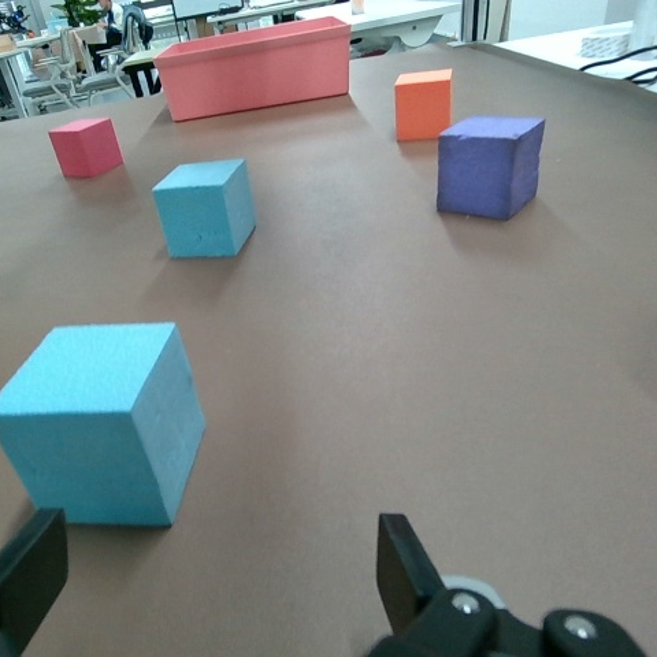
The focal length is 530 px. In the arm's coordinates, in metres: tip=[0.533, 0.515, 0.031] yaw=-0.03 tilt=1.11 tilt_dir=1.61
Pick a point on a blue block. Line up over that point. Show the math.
Blue block: pixel (96, 420)
Where the gripper would land: (251, 598)
Gap right in the picture ≈ -0.045 m
Gap up in the picture ≈ 0.036 m
Picture right, in the arm's axes = (cos(yaw), sin(yaw)) = (cos(-0.03), sin(-0.03)) = (1.000, -0.030)
Picture up, in the arm's axes = (-sin(yaw), cos(yaw)) = (0.030, 1.000)
Move = gap right * picture right + gap up * picture up = -0.045 * (1.000, -0.030) + 0.036 * (0.030, 1.000) = (-0.044, 0.037) m
Goal = tip + move = (0.533, 0.515) + (-0.044, 0.037) = (0.489, 0.552) m
Distance to move = sqrt((-0.044)^2 + 0.037^2) = 0.057 m
Lined up already (within 0.02 m)? 0.057 >= 0.02, so no
